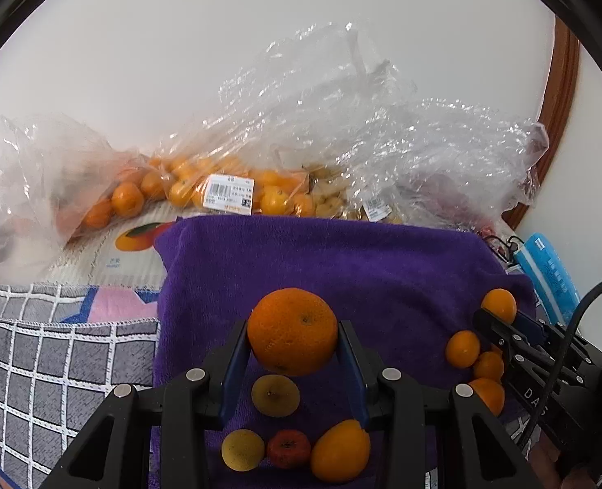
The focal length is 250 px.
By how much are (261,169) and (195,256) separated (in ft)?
0.409

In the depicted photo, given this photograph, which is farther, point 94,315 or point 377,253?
point 377,253

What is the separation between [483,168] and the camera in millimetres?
218

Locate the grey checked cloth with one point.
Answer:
(52,355)

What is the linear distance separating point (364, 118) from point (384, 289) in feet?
0.614

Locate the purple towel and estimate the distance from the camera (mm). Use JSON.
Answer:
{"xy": [338, 265], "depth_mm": 227}

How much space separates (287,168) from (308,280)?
0.127 meters

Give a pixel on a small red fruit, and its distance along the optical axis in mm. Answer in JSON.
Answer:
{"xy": [288, 448], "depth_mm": 98}

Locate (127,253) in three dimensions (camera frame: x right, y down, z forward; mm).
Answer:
(-164, 5, 198)

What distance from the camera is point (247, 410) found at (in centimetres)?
12.5

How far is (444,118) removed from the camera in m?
0.204

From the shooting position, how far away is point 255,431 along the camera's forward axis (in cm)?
11.5

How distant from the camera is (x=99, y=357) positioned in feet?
0.405

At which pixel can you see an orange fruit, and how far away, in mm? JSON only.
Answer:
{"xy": [341, 451], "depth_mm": 94}

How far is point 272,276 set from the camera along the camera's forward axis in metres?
0.203

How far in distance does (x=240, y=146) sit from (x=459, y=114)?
0.229m

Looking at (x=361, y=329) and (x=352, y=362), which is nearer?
(x=352, y=362)

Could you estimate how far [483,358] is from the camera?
0.152 m

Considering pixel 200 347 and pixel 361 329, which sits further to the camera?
pixel 361 329

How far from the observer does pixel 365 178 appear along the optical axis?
257mm

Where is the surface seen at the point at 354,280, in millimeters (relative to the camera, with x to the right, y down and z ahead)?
(48, 32, 218)
